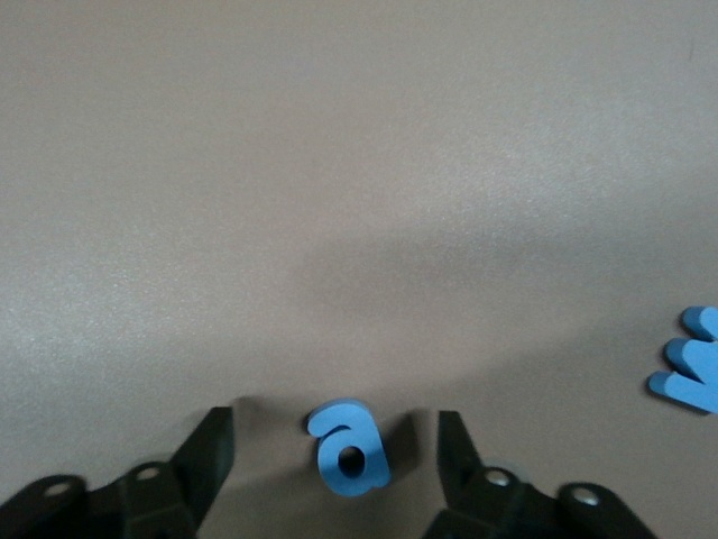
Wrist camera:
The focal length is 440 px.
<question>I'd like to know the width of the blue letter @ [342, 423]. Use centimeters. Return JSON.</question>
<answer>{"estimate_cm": 2.3}</answer>
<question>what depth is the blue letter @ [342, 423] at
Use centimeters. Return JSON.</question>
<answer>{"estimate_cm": 15.4}</answer>
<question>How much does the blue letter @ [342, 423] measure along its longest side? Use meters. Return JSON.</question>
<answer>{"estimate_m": 0.034}</answer>
